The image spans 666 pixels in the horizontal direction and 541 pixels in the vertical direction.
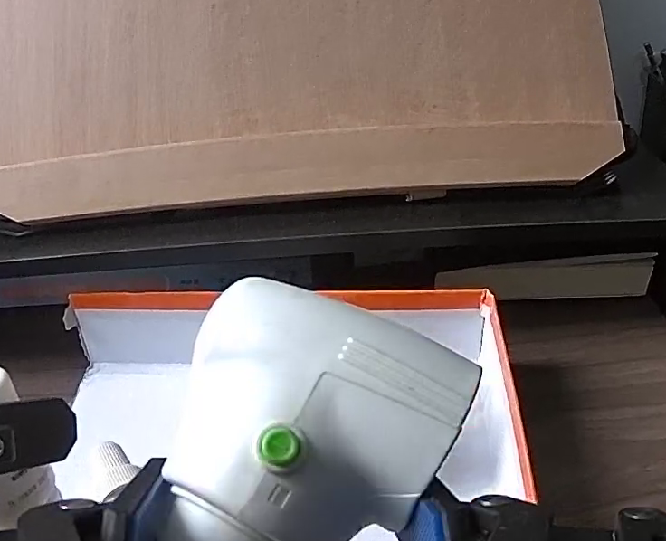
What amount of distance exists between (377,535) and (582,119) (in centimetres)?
26.3

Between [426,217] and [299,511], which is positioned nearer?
[299,511]

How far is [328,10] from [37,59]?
18.0 cm

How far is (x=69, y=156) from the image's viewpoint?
1.230ft

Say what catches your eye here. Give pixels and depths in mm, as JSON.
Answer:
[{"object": "white appliance", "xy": [321, 438], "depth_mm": 114}, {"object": "wooden board", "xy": [294, 13], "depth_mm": 376}]

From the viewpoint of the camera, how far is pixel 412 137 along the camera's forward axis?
36.2 centimetres

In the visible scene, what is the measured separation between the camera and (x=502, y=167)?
0.36 meters

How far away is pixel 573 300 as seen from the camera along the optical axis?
418 mm

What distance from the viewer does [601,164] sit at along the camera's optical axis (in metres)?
0.36

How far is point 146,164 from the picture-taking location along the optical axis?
360 millimetres

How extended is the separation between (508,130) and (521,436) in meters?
0.18

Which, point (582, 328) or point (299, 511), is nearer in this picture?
point (299, 511)

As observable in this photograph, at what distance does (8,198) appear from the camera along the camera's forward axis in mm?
359

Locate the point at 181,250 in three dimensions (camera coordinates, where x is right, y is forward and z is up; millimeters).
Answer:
(-79, 348, 11)

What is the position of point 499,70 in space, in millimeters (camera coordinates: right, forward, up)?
(99, 378, 118)

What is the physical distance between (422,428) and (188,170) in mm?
275

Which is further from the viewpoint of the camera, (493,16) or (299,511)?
(493,16)

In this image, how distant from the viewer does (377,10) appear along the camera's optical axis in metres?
0.38
